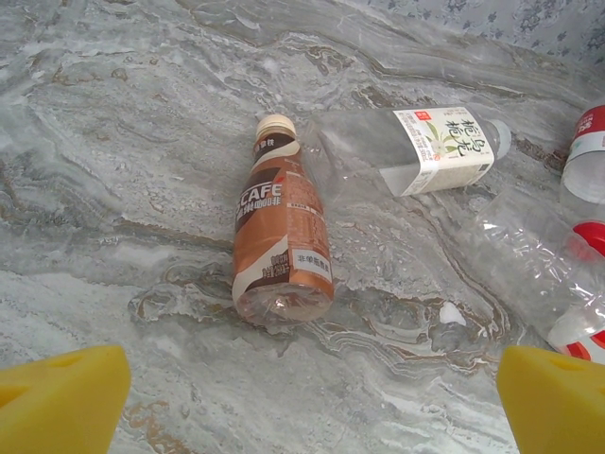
The physical width of the brown bottle comes out to 5.6 cm.
Of the brown bottle and the white label, the one farther from the camera is the white label.
